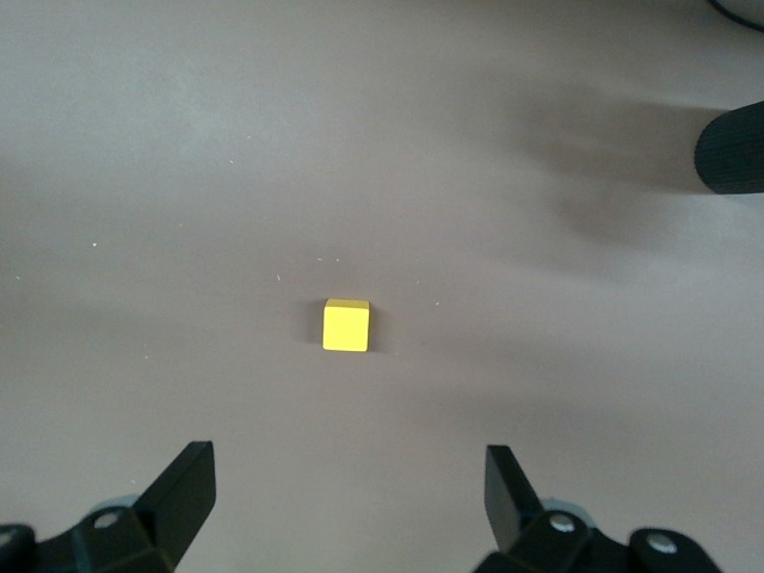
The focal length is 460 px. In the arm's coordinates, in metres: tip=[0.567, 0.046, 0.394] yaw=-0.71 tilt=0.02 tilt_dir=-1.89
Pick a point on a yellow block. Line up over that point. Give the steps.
Yellow block: at (346, 316)
Spot straight below the gripper: (370, 292)
Gap right in the image ≈ -0.026 m
Gap up in the image ≈ -0.019 m
Image right, in the arm's axes = (cos(yaw), sin(yaw)) = (cos(-0.71), sin(-0.71)) = (0.758, -0.652)
Image up, in the arm's axes = (-sin(yaw), cos(yaw)) = (0.652, 0.758)
Move = gap right × image right + gap up × image up = -0.026 × (0.758, -0.652) + (-0.019) × (0.652, 0.758) = (-0.032, 0.003) m
Target = tip + move = (0.567, 0.046) + (-0.032, 0.003) = (0.535, 0.049) m
Length of the move = √((-0.032)² + 0.003²) = 0.032 m
Lined up already (within 0.02 m)? 0.032 ≥ 0.02, so no
